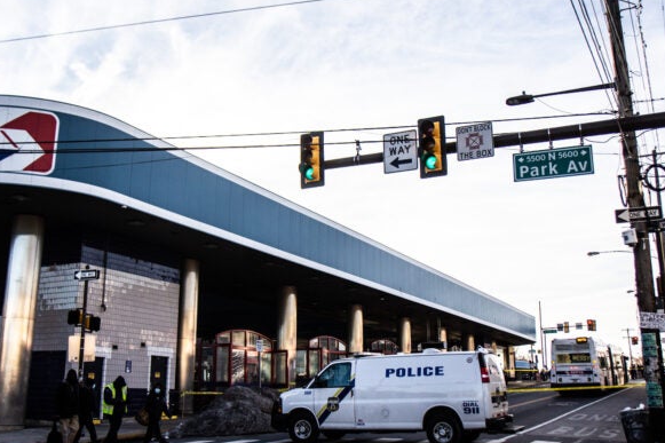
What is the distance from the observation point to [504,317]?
73303mm

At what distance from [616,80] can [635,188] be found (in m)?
2.46

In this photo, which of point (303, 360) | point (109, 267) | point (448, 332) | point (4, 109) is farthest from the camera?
point (448, 332)

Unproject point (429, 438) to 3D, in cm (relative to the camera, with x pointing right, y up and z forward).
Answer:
(219, -492, 1518)

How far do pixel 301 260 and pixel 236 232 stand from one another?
5.58m

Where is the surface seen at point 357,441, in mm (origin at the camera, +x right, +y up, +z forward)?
(638, -5617, 17117)

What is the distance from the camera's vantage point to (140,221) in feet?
79.1

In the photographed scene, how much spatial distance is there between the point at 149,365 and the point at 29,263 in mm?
6977

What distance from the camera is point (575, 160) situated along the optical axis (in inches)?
566

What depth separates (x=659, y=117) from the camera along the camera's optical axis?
13.1 m

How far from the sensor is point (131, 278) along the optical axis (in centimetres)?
2641

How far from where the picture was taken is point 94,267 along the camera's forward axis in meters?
24.6

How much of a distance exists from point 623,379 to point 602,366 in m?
18.5

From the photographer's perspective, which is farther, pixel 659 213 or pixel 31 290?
pixel 31 290

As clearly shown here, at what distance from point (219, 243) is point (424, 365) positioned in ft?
46.5

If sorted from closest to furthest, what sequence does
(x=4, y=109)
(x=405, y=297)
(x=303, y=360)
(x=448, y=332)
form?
(x=4, y=109)
(x=303, y=360)
(x=405, y=297)
(x=448, y=332)

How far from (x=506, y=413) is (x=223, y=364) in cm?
1834

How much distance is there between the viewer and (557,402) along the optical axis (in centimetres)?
3342

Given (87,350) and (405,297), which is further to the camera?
(405,297)

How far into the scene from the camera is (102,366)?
80.2ft

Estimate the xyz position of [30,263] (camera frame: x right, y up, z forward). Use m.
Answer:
(-10.17, -1.43, 22.19)

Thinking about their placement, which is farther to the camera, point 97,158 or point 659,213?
point 97,158

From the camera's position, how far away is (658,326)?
1391 cm
